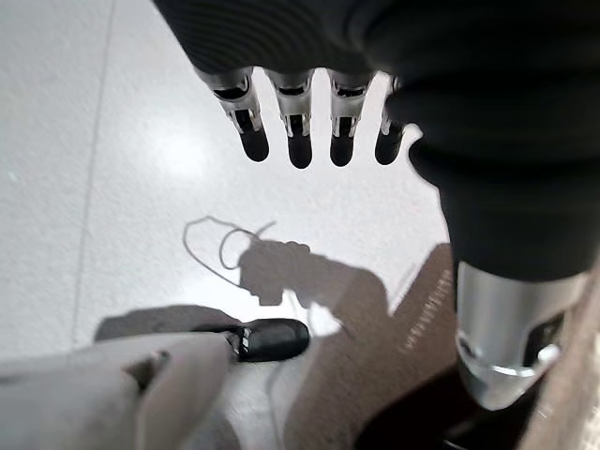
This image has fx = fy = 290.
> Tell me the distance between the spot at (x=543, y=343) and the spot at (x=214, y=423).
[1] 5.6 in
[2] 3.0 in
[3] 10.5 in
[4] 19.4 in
4
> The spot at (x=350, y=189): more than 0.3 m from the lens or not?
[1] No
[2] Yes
2
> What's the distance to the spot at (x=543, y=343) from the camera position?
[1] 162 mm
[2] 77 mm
2
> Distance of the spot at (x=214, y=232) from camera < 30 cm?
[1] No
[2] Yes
1
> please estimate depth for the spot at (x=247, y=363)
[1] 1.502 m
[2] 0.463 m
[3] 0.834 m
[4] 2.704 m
2
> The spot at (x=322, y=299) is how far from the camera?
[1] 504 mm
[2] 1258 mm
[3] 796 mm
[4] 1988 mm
1
